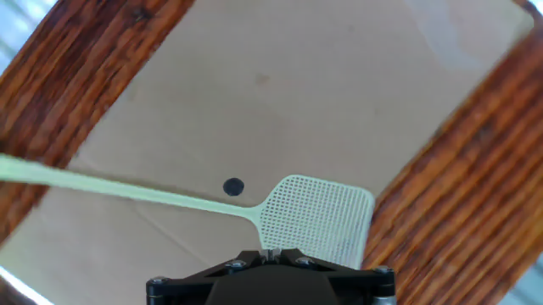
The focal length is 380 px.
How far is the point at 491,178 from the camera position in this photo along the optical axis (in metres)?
0.440

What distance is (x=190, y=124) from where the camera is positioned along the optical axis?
16.24 inches

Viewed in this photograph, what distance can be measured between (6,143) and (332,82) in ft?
1.169

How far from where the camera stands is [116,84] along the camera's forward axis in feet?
1.333

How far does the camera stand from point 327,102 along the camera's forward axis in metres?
0.415

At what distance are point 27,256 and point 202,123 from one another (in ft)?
0.806

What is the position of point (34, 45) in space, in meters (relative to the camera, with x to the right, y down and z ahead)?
(-0.250, -0.117, 0.399)

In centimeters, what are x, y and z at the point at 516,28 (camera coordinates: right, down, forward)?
(26.1, -14.0, 41.3)

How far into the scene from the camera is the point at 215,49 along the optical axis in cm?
40.3

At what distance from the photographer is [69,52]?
401mm

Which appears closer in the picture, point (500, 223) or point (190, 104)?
point (190, 104)

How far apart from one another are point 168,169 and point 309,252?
0.184 m

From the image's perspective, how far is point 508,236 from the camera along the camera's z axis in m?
0.451

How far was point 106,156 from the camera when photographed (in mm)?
415

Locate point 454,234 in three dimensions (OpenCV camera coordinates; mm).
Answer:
(209, 89, 448)

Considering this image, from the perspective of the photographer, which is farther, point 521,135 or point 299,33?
point 521,135

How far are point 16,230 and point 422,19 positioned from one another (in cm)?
49.5

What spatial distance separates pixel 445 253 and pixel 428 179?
3.67 inches

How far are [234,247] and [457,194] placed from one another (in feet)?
0.860

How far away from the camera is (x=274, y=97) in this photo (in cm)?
41.2
